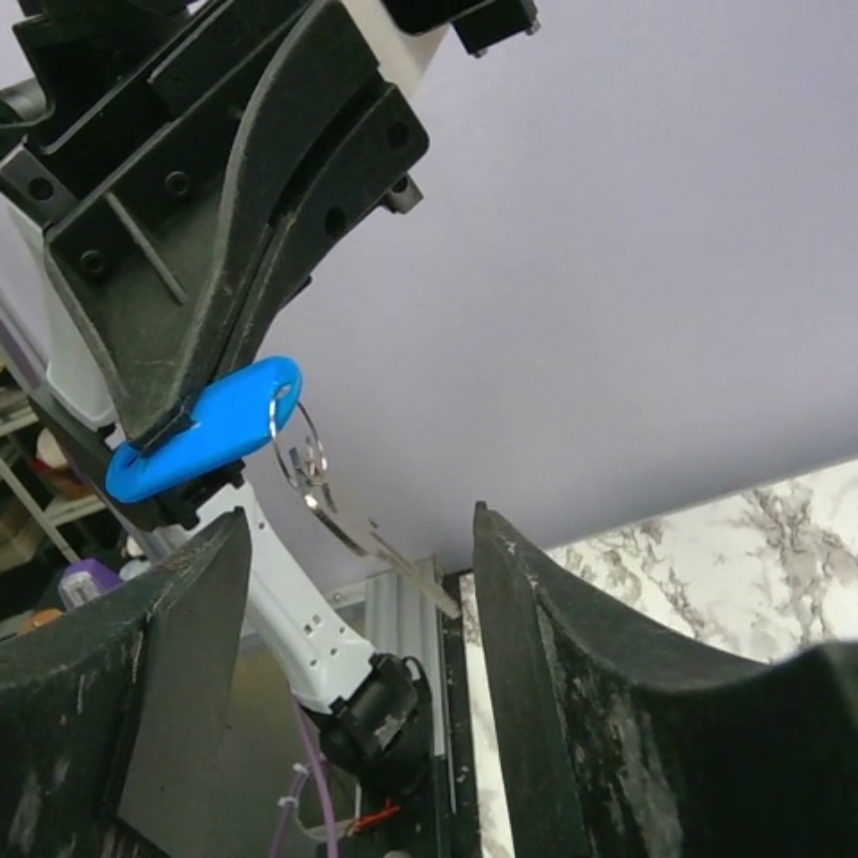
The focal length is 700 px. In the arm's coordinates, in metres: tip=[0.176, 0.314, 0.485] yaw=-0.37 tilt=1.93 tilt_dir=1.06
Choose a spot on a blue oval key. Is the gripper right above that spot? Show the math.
Blue oval key: pixel (231, 412)
Where the gripper would land: (360, 525)
Offset right in the picture ~ -0.011 m
Offset up in the picture ~ -0.004 m
Picture right, in the arm's axes = (cos(yaw), sin(yaw)) = (cos(-0.37), sin(-0.37)) = (0.932, -0.362)
Picture up, in the arm's axes = (-sin(yaw), cos(yaw)) = (0.362, 0.932)
Move = offset right * picture right + offset up * picture up = -0.011 * (0.932, -0.362) + (-0.004) * (0.362, 0.932) = (-0.012, 0.000) m
Target = tip + move = (0.176, 0.314) + (-0.012, 0.000) = (0.164, 0.314) m
Distance to move = sqrt((-0.012)**2 + 0.000**2) = 0.012 m
Lined up (within 0.02 m)? 0.012 < 0.02, so yes
